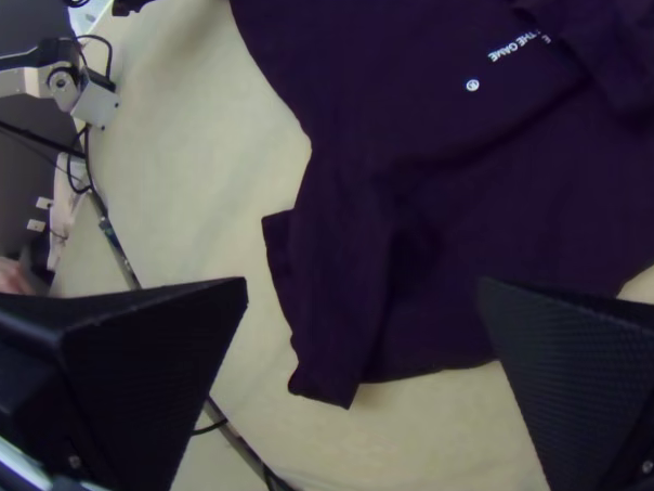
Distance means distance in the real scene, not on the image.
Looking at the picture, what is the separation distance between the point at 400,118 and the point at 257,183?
13.5cm

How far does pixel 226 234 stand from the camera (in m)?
0.322

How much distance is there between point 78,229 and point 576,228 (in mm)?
581

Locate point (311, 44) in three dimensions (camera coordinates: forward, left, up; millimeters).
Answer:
(290, 17, 173)

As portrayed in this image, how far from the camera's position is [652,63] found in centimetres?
13.5

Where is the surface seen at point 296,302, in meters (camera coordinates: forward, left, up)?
(0.256, 0.022, -0.040)

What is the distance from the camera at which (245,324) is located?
305mm

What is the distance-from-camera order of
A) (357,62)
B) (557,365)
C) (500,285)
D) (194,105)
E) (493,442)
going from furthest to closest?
(194,105) → (357,62) → (493,442) → (500,285) → (557,365)

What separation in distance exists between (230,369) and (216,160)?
0.625ft

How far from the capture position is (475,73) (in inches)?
8.82

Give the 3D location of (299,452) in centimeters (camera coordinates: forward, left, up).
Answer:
(27.3, 2.6, -17.2)

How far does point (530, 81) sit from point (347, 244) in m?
0.166

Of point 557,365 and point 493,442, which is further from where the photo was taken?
point 493,442

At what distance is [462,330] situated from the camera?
0.216 meters

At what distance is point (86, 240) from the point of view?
442mm

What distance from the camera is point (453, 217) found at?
231 mm

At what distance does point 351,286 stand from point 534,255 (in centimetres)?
11.7

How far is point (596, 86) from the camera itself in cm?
18.5

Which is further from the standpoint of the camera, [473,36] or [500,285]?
[473,36]

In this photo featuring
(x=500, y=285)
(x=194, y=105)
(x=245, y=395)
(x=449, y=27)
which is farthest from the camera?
(x=194, y=105)

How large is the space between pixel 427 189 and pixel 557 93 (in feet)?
0.366

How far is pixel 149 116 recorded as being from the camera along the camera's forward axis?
40.0cm

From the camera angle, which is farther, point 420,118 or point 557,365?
point 420,118
